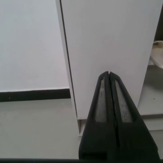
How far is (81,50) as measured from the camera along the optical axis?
377 millimetres

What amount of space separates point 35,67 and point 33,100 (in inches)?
8.06

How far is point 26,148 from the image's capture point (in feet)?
2.082

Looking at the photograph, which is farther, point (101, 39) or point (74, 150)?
point (74, 150)

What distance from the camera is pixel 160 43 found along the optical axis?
1.661 feet

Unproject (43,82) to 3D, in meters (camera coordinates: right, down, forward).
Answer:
(-0.186, 0.003, 0.761)

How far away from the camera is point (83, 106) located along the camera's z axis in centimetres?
50.6

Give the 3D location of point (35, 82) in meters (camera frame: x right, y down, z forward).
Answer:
(-0.224, 0.006, 0.762)

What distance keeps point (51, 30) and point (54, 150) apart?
1.576ft

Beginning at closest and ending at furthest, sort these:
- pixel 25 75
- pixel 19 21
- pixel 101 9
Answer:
pixel 101 9, pixel 19 21, pixel 25 75

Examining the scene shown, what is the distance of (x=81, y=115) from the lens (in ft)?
1.759

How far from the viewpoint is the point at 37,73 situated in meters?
0.729

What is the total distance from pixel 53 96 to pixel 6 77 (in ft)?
0.775

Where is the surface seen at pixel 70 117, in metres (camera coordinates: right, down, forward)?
(-0.050, 0.171, 0.727)

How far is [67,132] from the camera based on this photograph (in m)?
0.673

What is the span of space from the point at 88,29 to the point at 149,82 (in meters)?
0.469

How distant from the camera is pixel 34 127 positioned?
70.2 centimetres

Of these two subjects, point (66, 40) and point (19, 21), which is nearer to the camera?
point (66, 40)

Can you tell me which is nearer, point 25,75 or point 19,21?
point 19,21

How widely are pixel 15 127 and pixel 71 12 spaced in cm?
60.1

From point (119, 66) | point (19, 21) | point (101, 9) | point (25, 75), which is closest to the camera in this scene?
point (101, 9)

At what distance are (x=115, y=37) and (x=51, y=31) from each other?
0.329 metres

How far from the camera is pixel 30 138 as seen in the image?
0.667 meters
